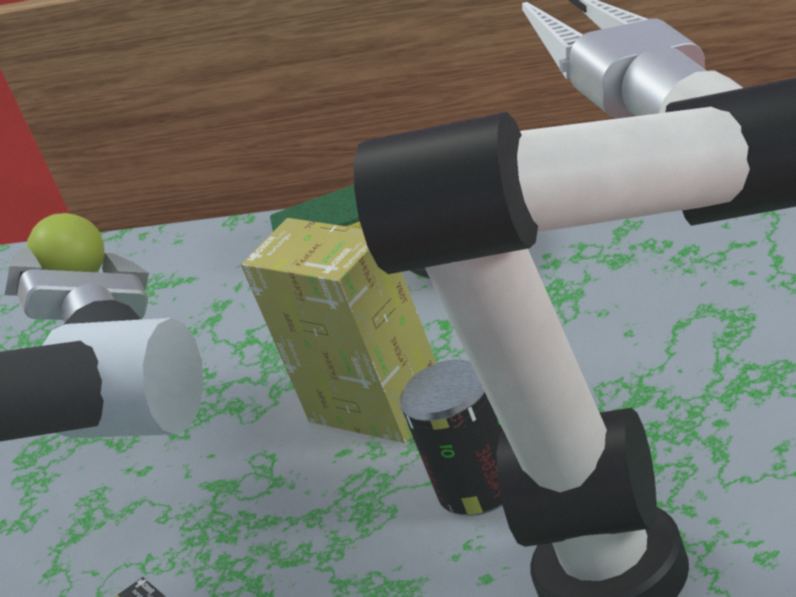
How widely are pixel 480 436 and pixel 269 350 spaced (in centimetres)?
38.8

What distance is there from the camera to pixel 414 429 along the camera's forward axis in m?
1.864

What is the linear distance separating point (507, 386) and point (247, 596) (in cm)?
40.6

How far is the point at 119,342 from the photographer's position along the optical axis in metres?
1.920

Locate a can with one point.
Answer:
[455,435]

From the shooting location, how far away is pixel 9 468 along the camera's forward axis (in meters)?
2.172

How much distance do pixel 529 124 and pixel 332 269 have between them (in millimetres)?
588

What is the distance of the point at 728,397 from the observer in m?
1.921

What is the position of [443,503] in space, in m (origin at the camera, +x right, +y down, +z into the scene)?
(0.037, 0.167, 1.910)

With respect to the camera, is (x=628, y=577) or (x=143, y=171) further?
(x=143, y=171)

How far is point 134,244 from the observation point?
2433 mm

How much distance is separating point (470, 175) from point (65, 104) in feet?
3.987

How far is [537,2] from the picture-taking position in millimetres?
2368

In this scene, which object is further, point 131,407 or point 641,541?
point 131,407

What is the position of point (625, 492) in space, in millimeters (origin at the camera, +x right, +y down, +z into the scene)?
(162, 139, 1674)

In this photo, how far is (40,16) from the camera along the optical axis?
2.536 meters

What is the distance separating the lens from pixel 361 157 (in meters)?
1.503

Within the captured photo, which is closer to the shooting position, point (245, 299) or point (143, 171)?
point (245, 299)
